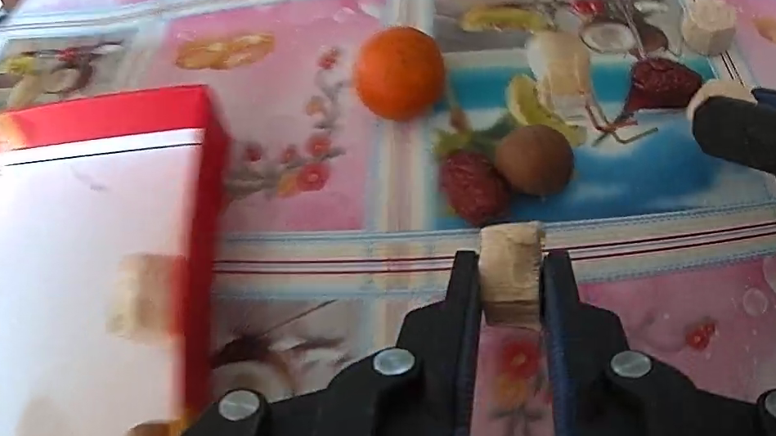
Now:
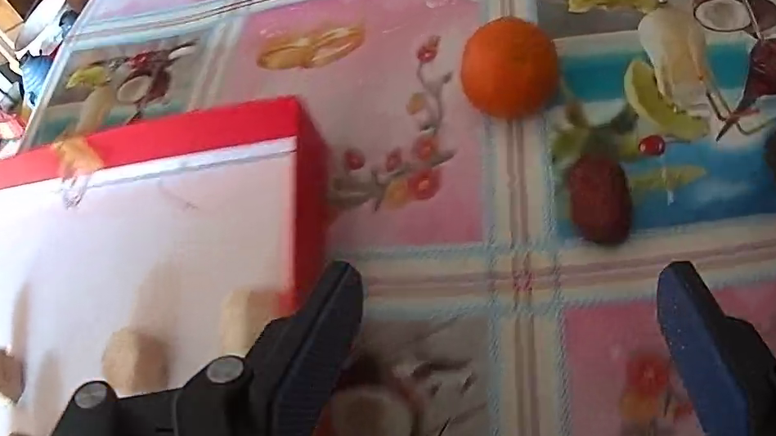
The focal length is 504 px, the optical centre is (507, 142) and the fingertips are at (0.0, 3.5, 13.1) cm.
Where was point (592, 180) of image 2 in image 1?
[470, 178]
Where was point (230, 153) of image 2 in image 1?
[140, 139]
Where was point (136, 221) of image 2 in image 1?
[48, 199]
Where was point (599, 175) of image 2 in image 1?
[477, 175]
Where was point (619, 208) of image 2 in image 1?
[494, 204]
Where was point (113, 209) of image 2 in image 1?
[28, 187]
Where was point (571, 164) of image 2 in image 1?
[452, 164]
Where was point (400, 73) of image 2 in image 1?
[302, 78]
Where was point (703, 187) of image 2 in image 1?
[578, 188]
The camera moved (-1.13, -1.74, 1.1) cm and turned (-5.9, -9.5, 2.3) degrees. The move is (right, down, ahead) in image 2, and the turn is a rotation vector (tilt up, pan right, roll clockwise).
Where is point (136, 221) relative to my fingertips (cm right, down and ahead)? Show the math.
In image 1: (48, 199)
Lens distortion: too large to triangulate
Estimated depth ≈ 16.1 cm
Right of the camera ≈ -14.9 cm
Down from the camera ≈ 3.2 cm
From the fingertips = (right, down, depth) − fingertips = (-14.9, 3.2, 16.1) − (0.0, 3.5, 13.1) = (-14.9, -0.3, 3.0) cm
Would closing now pinch that exact spot? no
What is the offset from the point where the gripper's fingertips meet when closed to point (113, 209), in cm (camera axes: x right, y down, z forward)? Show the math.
In image 1: (28, 187)
Lens distortion: too large to triangulate
Estimated depth ≈ 16.4 cm
Right of the camera ≈ -16.7 cm
Down from the camera ≈ 2.9 cm
From the fingertips = (right, down, depth) − fingertips = (-16.7, 2.9, 16.4) − (0.0, 3.5, 13.1) = (-16.7, -0.6, 3.3) cm
Would closing now pinch that exact spot? no
